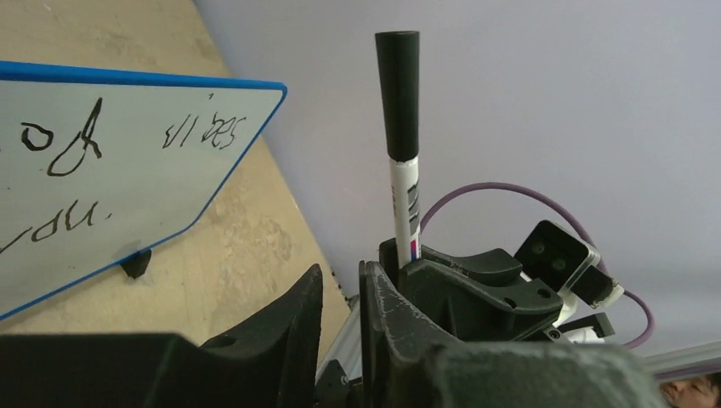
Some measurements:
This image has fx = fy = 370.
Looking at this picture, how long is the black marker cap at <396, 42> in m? around 0.041 m
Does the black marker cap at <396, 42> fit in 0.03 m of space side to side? yes
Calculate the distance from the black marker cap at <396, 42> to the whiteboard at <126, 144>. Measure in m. They're about 0.191 m apart.
